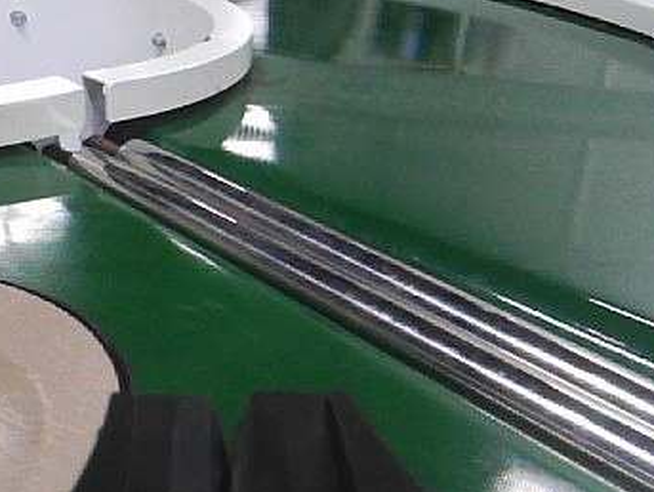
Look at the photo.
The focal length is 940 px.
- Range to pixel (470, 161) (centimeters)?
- I'd estimate 71.6 centimeters.
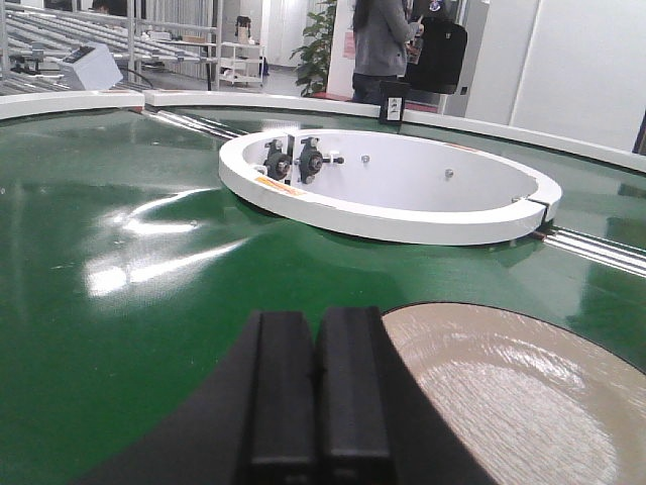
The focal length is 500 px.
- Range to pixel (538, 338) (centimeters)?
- I'd estimate 39.2 centimeters.
